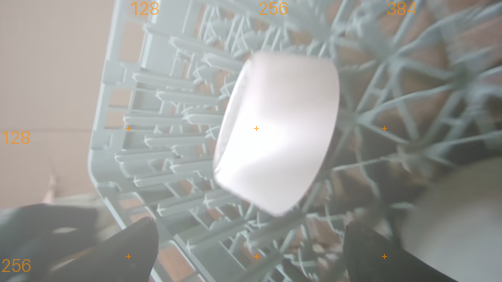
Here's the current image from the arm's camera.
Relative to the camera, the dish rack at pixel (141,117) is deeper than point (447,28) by 185 millimeters.
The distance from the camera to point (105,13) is 351 millimeters.
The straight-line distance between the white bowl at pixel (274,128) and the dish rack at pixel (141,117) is 268 millimeters.
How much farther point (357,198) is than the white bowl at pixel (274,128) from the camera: 61 millimeters.
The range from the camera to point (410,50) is 190 millimeters.
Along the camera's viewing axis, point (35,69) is 332 millimeters out.
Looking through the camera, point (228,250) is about 306 millimeters away.
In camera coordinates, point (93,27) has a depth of 351 millimeters.
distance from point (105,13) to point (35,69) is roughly 118 millimeters
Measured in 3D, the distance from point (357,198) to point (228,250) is 168 millimeters.
